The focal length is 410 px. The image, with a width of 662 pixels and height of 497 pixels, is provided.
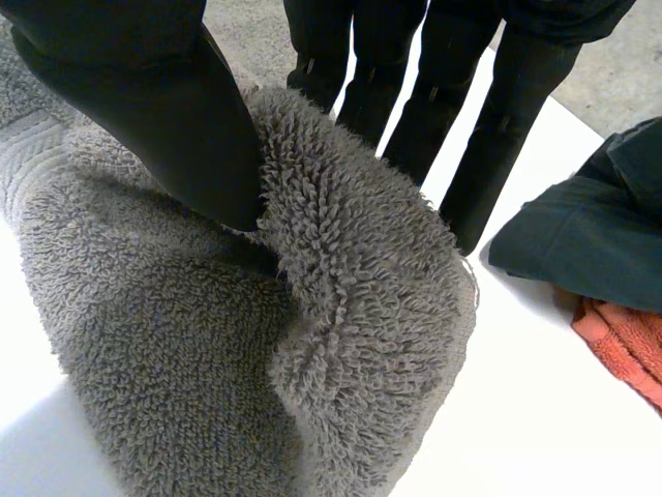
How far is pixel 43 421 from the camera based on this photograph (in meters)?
0.13

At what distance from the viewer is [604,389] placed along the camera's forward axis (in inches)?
9.63

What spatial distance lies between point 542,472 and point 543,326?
89mm

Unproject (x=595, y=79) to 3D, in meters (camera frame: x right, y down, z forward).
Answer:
(0.354, -0.219, 0.533)

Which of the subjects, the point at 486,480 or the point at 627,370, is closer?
the point at 486,480

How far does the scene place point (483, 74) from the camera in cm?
49.6

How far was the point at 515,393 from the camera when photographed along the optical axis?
220mm

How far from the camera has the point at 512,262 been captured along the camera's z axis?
0.25 meters

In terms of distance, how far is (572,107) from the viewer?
1.843 ft

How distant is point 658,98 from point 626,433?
46.9 centimetres

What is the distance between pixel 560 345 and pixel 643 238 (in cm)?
7.8

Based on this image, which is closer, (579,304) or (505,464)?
(505,464)

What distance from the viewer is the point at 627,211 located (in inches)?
9.82

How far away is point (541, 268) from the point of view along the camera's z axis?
0.23 meters

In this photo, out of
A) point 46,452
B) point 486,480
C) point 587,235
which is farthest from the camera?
point 587,235

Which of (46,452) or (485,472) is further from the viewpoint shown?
(485,472)

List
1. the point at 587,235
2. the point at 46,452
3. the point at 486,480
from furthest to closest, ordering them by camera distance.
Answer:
1. the point at 587,235
2. the point at 486,480
3. the point at 46,452

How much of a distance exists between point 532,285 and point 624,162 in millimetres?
92

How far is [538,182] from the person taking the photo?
38.0 centimetres

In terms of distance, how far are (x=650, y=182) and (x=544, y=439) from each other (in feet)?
0.51

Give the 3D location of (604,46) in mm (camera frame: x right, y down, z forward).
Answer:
(351, -252, 511)

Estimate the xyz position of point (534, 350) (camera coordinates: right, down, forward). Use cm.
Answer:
(12.4, 6.3, 24.3)

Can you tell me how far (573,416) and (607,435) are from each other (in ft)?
0.07
